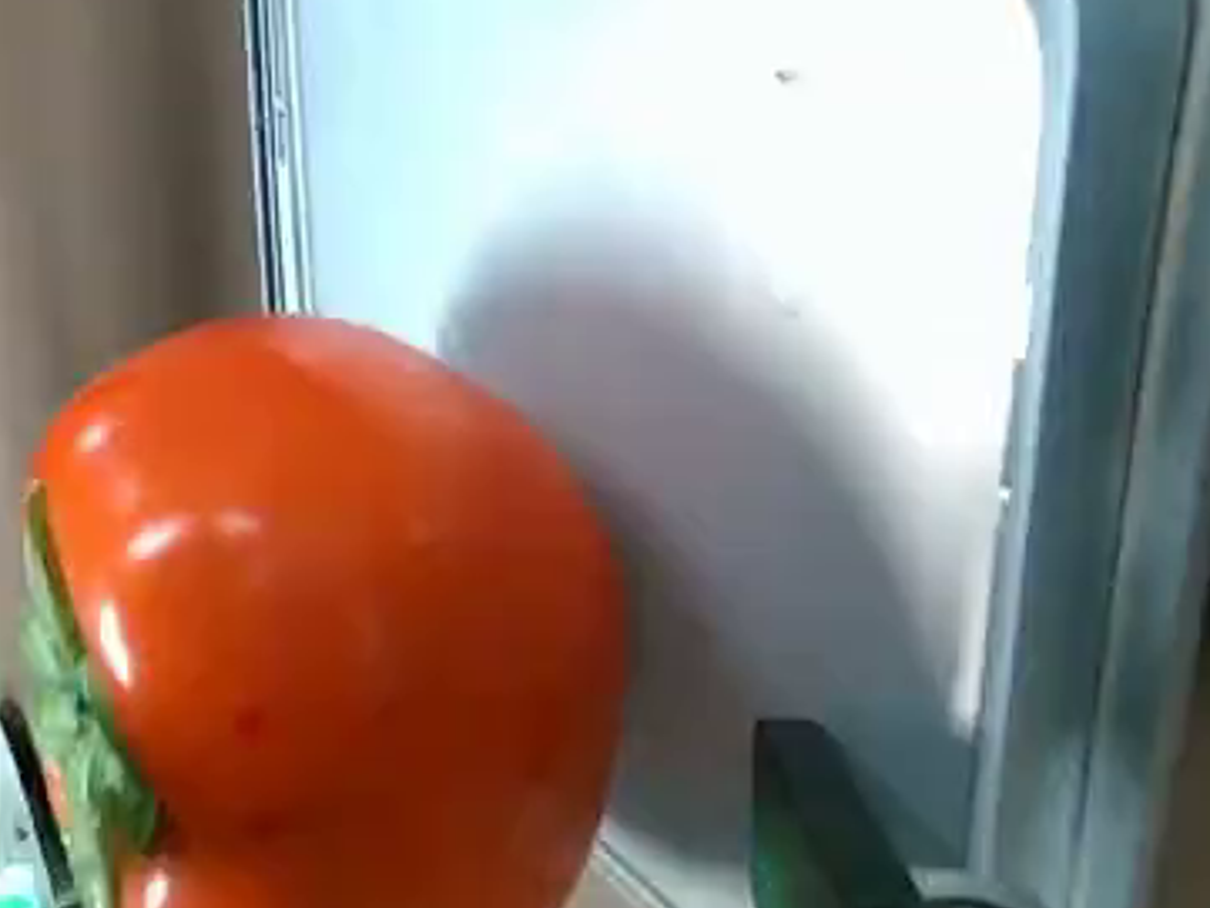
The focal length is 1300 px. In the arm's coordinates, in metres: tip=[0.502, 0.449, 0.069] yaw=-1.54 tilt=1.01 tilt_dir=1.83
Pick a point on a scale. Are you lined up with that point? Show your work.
Scale: pixel (722, 135)
Going straight down, the gripper lands at: (382, 724)
Error right in the image ≈ 0.013 m
Error up in the image ≈ 0.071 m
Image right, in the arm's axes = (cos(yaw), sin(yaw)) = (cos(-1.54), sin(-1.54)) = (0.031, -1.000)
Image up, in the arm's axes = (-sin(yaw), cos(yaw)) = (1.000, 0.031)
Move = error right × image right + error up × image up = 0.013 × (0.031, -1.000) + 0.071 × (1.000, 0.031) = (0.071, -0.011) m
Goal = tip + move = (0.502, 0.449) + (0.071, -0.011) = (0.573, 0.438) m
Length of the move = √(0.071² + (-0.011)²) = 0.072 m
Lined up (within 0.02 m)? 0.072 ≥ 0.02, so no
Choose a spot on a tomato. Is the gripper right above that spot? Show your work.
Tomato: pixel (326, 671)
Going straight down, the gripper lands at: (382, 724)
Error right in the image ≈ 0.010 m (measured in the arm's xy plane; from this camera angle, the point appears left of the landing spot)
Error up in the image ≈ 0.018 m
Image right, in the arm's axes = (cos(yaw), sin(yaw)) = (cos(-1.54), sin(-1.54)) = (0.031, -1.000)
Image up, in the arm's axes = (-sin(yaw), cos(yaw)) = (1.000, 0.031)
Move = error right × image right + error up × image up = 0.010 × (0.031, -1.000) + 0.018 × (1.000, 0.031) = (0.018, -0.009) m
Goal = tip + move = (0.502, 0.449) + (0.018, -0.009) = (0.520, 0.440) m
Length of the move = √(0.018² + (-0.009)²) = 0.02012 m
Lined up (within 0.02 m)? 0.02012 ≥ 0.02, so no
